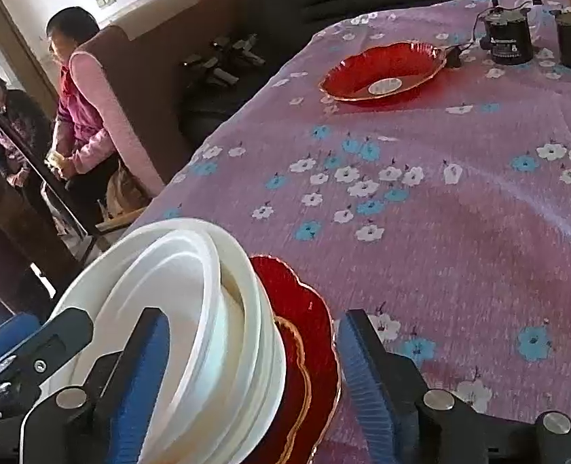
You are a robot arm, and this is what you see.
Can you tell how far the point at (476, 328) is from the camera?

Roughly 22.5 centimetres from the viewpoint.

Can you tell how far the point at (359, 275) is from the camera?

Roughly 29.1 centimetres from the viewpoint.

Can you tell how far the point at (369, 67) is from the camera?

Roughly 52.2 centimetres from the viewpoint.

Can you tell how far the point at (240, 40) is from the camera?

Roughly 167.2 centimetres from the viewpoint.

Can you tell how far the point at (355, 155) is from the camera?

Roughly 39.9 centimetres from the viewpoint.

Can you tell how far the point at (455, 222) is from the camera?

Roughly 29.0 centimetres from the viewpoint.

